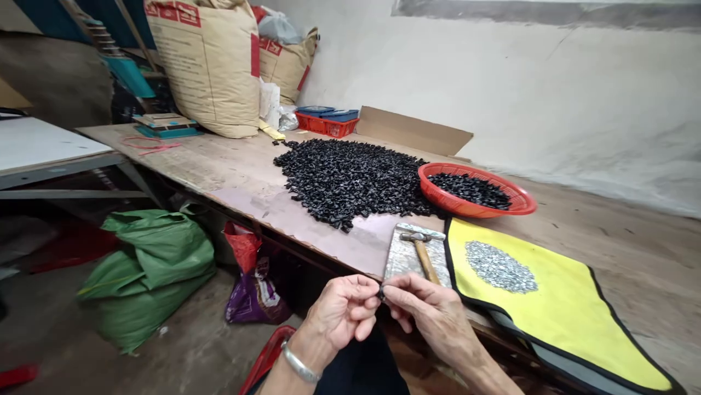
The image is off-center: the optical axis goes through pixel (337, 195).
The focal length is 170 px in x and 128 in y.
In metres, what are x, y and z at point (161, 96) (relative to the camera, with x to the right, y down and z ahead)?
(-1.166, -0.874, 1.144)

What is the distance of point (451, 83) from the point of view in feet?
2.501

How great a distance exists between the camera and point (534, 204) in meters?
0.456

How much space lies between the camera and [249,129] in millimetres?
796

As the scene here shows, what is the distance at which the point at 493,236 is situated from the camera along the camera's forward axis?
0.438m

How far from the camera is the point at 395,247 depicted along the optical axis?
357 mm

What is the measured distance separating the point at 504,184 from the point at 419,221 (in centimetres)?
35.9

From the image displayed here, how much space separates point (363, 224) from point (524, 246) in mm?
408

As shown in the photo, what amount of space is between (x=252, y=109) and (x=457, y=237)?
981 millimetres

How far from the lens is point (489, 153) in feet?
2.840

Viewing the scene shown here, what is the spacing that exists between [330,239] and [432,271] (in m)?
0.201

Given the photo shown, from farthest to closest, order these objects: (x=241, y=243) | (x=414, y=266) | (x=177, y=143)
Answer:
(x=177, y=143) → (x=241, y=243) → (x=414, y=266)

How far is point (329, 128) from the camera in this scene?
94.9 centimetres

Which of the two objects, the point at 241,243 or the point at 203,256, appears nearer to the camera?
the point at 241,243

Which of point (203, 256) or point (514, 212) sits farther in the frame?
point (203, 256)

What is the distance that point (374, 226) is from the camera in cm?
42.1

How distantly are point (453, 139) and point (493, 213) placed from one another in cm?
69.0

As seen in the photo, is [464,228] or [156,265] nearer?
[464,228]

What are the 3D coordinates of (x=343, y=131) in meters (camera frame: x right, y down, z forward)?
(0.032, -0.471, 0.952)

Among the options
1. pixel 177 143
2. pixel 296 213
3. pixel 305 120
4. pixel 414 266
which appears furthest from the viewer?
pixel 305 120

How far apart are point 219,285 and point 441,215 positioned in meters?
1.101

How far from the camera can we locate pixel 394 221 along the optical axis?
445 millimetres

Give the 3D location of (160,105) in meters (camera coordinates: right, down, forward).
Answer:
(-1.184, -0.809, 1.155)
